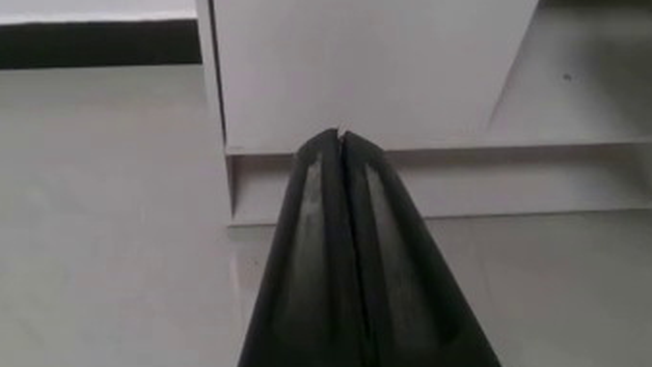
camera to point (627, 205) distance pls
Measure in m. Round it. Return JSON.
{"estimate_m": 0.82}
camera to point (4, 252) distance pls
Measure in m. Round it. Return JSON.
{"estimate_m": 0.72}
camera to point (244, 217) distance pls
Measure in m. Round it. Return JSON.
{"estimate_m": 0.75}
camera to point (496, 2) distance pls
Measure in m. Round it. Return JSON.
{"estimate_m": 0.53}
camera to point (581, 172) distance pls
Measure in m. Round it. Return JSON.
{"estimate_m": 0.82}
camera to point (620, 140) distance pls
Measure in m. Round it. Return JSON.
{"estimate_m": 0.69}
